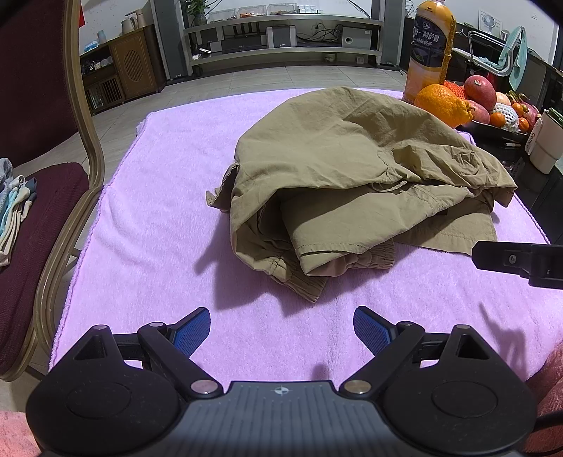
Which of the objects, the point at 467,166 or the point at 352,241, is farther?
the point at 467,166

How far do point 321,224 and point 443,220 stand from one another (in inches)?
6.56

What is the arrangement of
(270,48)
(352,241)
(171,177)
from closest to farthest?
(352,241) < (171,177) < (270,48)

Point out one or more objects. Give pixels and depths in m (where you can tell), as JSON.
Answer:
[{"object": "pink towel", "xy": [158, 218], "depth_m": 0.290}, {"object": "ribbed waistband", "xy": [306, 281]}]

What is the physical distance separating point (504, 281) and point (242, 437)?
0.307m

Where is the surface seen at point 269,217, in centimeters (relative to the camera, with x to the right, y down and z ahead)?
(-1.2, -2.7, 22.6)

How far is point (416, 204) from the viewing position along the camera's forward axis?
219mm

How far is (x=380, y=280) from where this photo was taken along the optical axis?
0.228 meters

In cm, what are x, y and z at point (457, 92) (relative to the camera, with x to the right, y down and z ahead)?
(38.6, -34.6, 40.5)

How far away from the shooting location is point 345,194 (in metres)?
0.219

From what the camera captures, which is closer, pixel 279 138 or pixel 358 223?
pixel 358 223

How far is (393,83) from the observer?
158.6 cm

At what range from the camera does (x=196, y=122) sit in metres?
0.436

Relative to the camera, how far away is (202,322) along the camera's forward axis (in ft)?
0.404

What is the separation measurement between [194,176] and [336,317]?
25.7 cm

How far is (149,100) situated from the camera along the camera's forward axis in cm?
160.7

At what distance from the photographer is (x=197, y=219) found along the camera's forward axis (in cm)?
28.4

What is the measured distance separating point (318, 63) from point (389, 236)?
2.318 m
